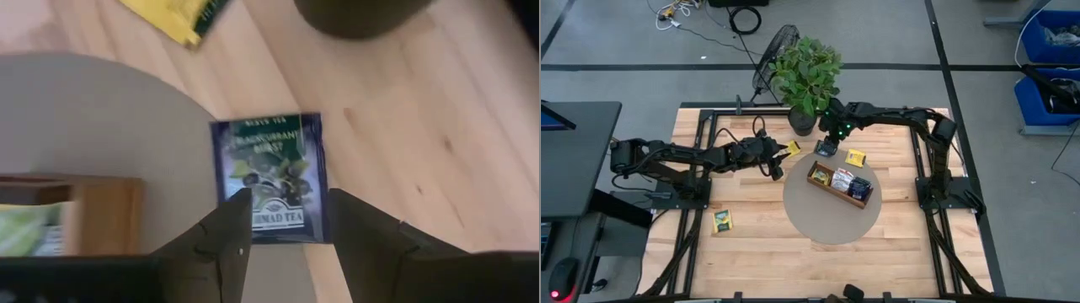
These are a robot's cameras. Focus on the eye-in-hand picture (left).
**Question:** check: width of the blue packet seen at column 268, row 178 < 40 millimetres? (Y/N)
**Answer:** N

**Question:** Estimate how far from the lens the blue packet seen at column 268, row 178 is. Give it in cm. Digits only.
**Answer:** 16.0

